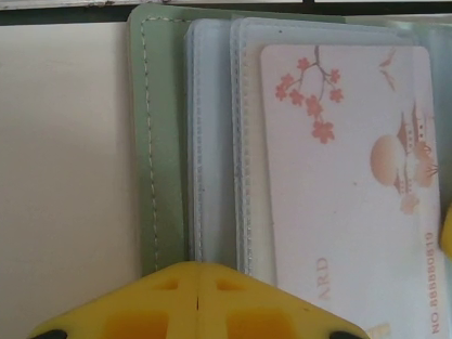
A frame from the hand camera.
The forward offset of the open card holder near (x=162, y=138) from the gripper's fingertips along the gripper's pointing direction is 1.8 cm.
The TCP must translate sideways to align with the open card holder near (x=162, y=138), by 0.8 cm left.
For the fingertips to be even with the blossom-printed credit card near (x=350, y=181), the arm must advance 1.9 cm.
Viewed through the wrist-mounted camera, the blossom-printed credit card near (x=350, y=181) is displaced vertically from the gripper's boresight by 1.4 cm up.
The arm's lateral step to align the jaws with the blossom-printed credit card near (x=350, y=181) is 3.7 cm right.
Seen from the wrist camera, the open card holder near (x=162, y=138) sits off the gripper axis vertically, at 2.7 cm up.
